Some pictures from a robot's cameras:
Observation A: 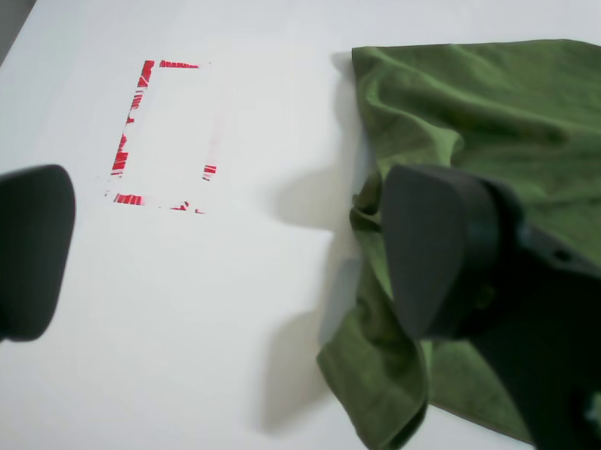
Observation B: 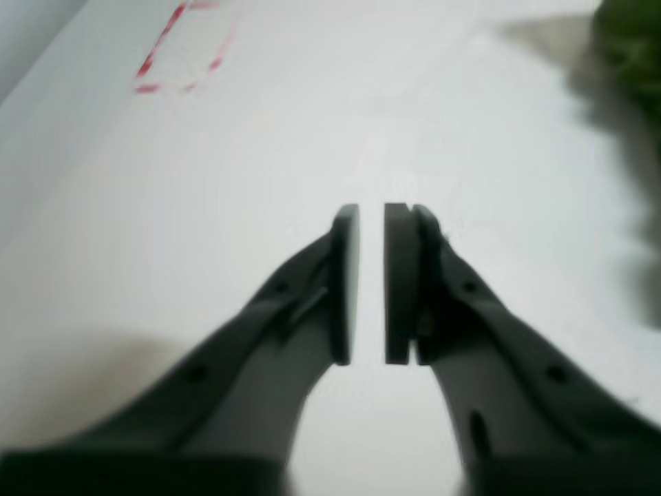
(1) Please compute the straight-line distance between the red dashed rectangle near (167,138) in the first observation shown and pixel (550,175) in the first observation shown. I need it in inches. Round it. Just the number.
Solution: 12
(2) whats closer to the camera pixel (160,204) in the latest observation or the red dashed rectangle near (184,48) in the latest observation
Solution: pixel (160,204) in the latest observation
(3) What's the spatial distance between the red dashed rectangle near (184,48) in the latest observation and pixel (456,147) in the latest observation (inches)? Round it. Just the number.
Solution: 13
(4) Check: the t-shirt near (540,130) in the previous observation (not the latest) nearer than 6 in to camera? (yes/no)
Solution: No.
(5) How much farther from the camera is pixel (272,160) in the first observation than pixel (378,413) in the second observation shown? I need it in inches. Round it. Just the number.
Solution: 6
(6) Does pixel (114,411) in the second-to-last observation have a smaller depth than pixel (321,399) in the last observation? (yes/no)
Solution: No.
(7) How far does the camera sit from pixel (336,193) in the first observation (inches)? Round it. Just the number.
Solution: 13
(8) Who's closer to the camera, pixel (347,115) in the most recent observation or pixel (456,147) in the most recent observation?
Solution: pixel (456,147) in the most recent observation
